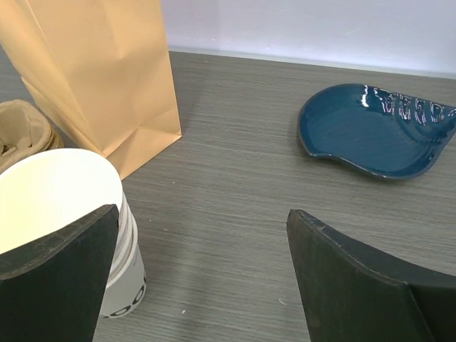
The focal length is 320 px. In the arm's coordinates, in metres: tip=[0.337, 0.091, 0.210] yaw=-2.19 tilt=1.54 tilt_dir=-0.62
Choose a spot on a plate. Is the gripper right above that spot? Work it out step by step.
Plate: at (390, 135)
Going straight down, the gripper lands at: (213, 324)
Offset right in the image: about 0.230 m
Offset up in the image: about 0.223 m
Image right, in the arm's axes = (cos(yaw), sin(yaw)) = (cos(-2.19), sin(-2.19)) = (-0.580, -0.814)
Image up, in the arm's axes = (-sin(yaw), cos(yaw)) = (0.814, -0.580)
Move = offset right * image right + offset up * image up = 0.230 * (-0.580, -0.814) + 0.223 * (0.814, -0.580) = (0.048, -0.317) m
Goal = tip + move = (0.337, 0.091) + (0.048, -0.317) = (0.385, -0.226) m
Length of the move = sqrt(0.048^2 + (-0.317)^2) = 0.321 m
Lined up (within 0.02 m)? 0.321 >= 0.02, so no
